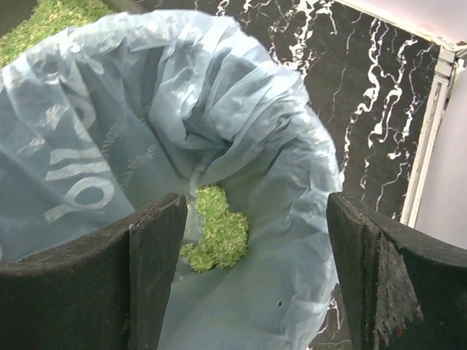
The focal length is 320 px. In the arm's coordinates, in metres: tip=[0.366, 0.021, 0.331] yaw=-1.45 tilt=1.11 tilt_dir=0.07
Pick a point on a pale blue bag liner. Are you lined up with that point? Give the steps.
Pale blue bag liner: pixel (128, 110)
Where the gripper would land if lowered straight down: (226, 218)
Gap right in the image ≈ -0.084 m
Gap up in the image ≈ 0.074 m
Image right, in the arm's axes = (cos(yaw), sin(yaw)) = (cos(-1.45), sin(-1.45)) = (0.121, -0.993)
Image up, in the arm's axes = (-sin(yaw), cos(yaw)) = (0.993, 0.121)
Move = gap right · image right + gap up · image up = -0.084 · (0.121, -0.993) + 0.074 · (0.993, 0.121) = (0.063, 0.092) m
New position = tip + move = (0.366, 0.021) + (0.063, 0.092) = (0.429, 0.113) m
Length of the move = √(0.063² + 0.092²) = 0.112 m
Lined up (within 0.02 m)? 0.112 ≥ 0.02, so no
